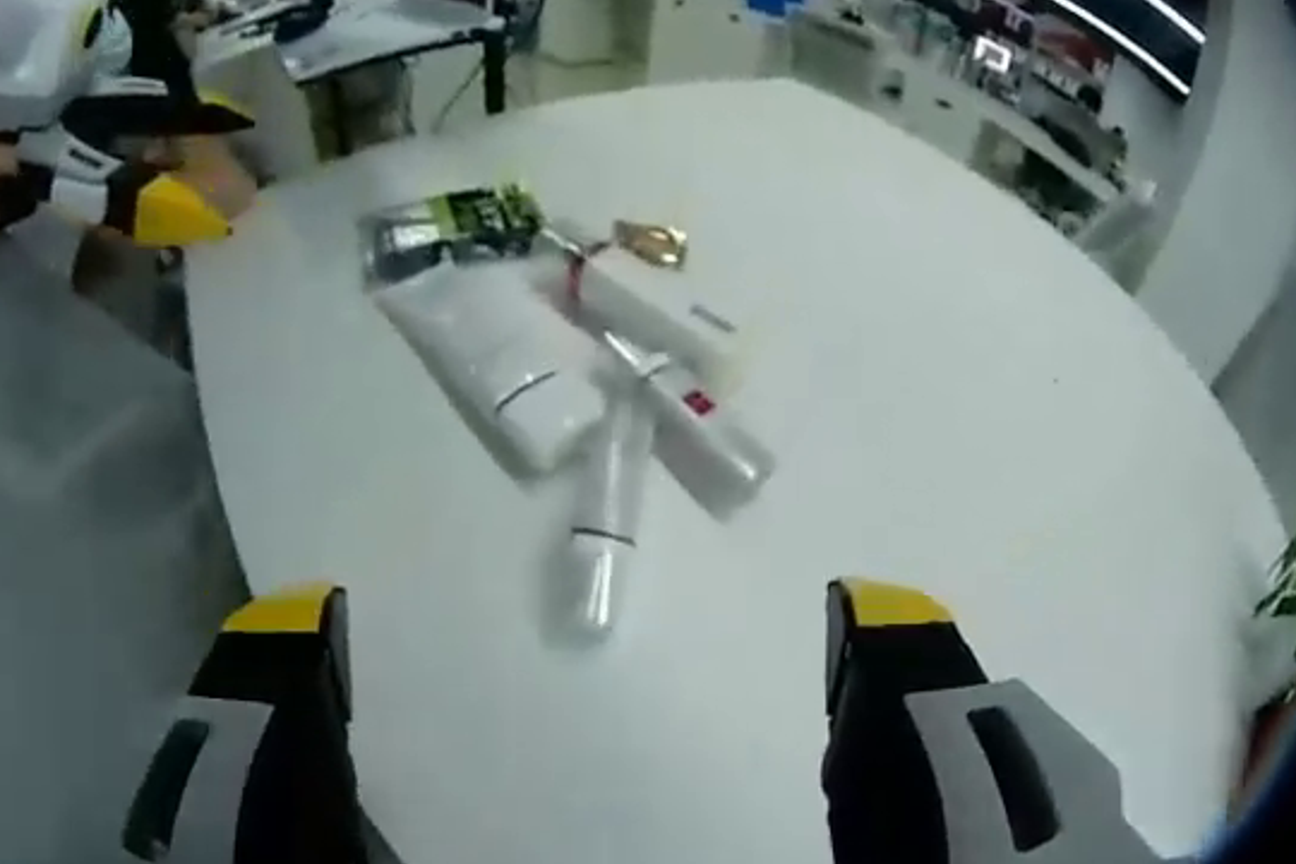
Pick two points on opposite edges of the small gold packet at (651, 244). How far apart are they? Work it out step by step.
Real span ≈ 6.0 cm
Endpoints: (613, 239), (684, 249)
Apparent span = √((684 - 613)² + (249 - 239)²) = 72 px
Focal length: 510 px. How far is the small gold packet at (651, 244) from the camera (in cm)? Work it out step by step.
Depth = focal length · real span / apparent span = 510 · 6.0 / 72 = 42.5 cm
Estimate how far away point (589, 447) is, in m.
0.275
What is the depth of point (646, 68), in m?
2.884
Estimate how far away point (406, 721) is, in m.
0.171
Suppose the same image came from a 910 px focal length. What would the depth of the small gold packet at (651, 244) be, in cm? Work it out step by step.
Depth = focal length · real span / apparent span = 910 · 6.0 / 72 = 75.8 cm
